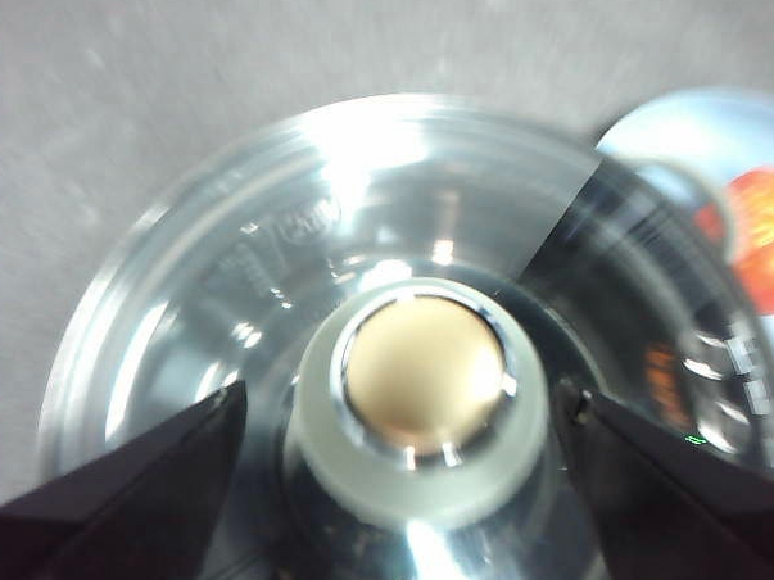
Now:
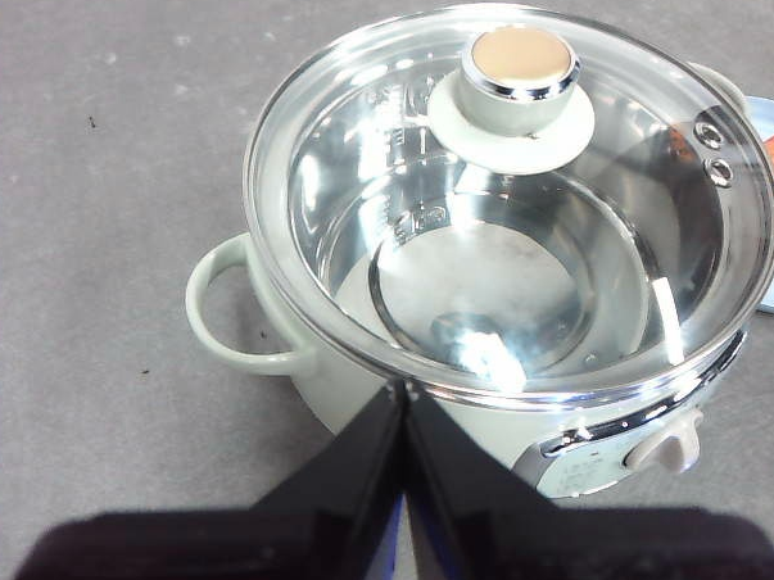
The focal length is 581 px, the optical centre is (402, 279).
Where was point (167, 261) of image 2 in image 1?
[14, 444]
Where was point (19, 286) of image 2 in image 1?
out of view
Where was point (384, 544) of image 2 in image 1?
on the gripper
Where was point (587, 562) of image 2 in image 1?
on the gripper
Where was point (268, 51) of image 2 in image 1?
[99, 89]
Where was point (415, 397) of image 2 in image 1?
on the gripper
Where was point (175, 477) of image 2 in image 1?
out of view
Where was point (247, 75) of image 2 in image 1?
[75, 131]
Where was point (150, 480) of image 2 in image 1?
out of view
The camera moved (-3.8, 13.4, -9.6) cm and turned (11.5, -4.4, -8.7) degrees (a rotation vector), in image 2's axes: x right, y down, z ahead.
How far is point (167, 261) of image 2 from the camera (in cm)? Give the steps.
Same point in image 1: (14, 444)
Lens distortion: small
With the camera's turn undone = (14, 444) rotated by (-11.5, 4.4, 8.7) degrees = (22, 506)
Parallax in y = 506 - 261 = 245 px
Pixels from centre = 506 - 279 = 227 px
Depth = (focal length * move down - pixels from centre * move ahead) / parallax = (581 * 13.4 - 227 * (-9.6)) / 245 = (7785.4 - (-2179.2)) / 245 = 9964.6 / 245 = 40.7 cm
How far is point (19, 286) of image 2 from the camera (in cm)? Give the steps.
Same point in image 1: out of view, so can't triangulate
Depth ~ 39.7 cm
